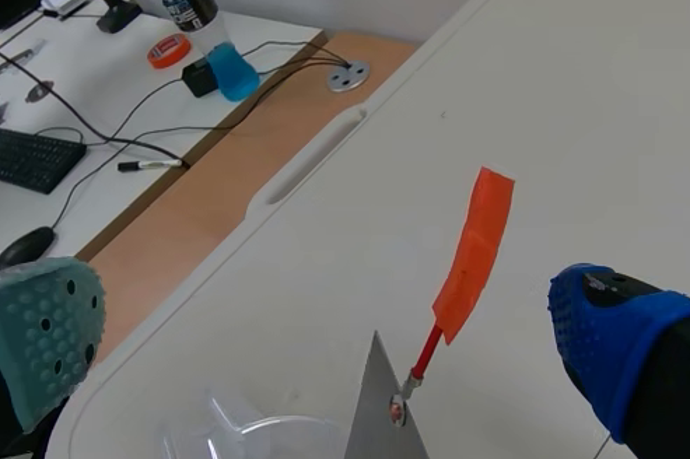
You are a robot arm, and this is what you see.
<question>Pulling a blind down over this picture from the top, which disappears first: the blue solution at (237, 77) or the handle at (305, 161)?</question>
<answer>the blue solution</answer>
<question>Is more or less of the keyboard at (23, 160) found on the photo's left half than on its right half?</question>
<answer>more</answer>
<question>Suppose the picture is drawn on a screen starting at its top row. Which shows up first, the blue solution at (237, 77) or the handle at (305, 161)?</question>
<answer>the blue solution</answer>
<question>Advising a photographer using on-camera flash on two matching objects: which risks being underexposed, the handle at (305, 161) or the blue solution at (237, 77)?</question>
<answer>the blue solution</answer>
